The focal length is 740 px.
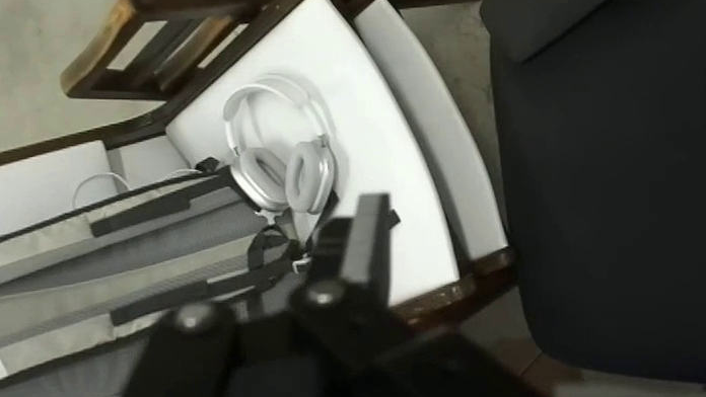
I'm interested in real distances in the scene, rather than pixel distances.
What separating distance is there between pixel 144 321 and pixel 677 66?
0.751 m

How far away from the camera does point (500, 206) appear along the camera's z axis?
1161 mm

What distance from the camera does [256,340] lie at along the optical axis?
0.384 feet

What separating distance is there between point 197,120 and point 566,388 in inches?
30.26

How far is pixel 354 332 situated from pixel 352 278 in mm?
17

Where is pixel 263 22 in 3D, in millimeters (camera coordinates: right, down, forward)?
(-126, -250, 1060)

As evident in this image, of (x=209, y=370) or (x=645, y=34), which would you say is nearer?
(x=209, y=370)

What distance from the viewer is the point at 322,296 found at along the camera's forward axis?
117mm

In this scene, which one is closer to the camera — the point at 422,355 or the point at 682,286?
the point at 422,355

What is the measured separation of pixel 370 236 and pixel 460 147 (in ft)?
3.207

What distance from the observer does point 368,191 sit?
3.344 ft

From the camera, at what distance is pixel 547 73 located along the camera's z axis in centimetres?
91.5

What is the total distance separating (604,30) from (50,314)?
776 millimetres

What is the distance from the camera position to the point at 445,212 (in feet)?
3.470

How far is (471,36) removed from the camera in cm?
153.0

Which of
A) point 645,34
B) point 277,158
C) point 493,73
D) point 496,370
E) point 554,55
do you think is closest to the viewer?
point 496,370

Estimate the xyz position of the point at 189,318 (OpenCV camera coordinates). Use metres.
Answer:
(-0.023, 0.017, 0.110)

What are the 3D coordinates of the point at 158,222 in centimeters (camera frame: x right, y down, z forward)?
(-26.8, 3.1, 108.3)

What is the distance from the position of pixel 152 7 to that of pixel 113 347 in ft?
1.441

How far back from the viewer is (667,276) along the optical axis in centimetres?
85.9

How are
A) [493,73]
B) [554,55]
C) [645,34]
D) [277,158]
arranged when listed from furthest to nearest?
[277,158] → [493,73] → [554,55] → [645,34]

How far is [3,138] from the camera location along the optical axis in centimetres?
239.8

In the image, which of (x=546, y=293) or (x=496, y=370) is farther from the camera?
(x=546, y=293)
